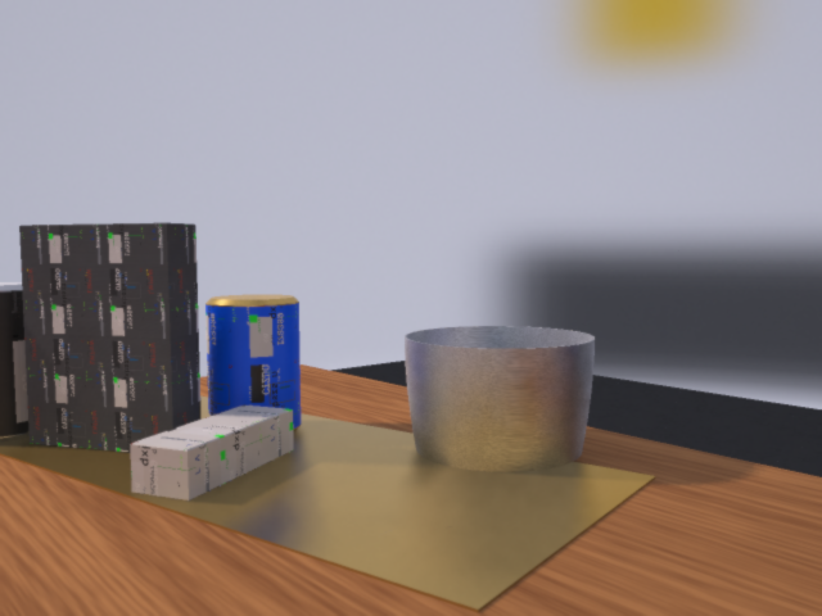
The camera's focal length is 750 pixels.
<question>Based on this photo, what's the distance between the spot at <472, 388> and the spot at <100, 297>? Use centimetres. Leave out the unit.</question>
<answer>27.8</answer>
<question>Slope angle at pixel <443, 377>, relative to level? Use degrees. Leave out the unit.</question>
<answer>87</answer>
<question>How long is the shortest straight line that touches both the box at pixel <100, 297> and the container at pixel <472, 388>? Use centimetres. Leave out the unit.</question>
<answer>15.6</answer>
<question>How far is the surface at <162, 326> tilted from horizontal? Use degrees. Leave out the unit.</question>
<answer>90</answer>
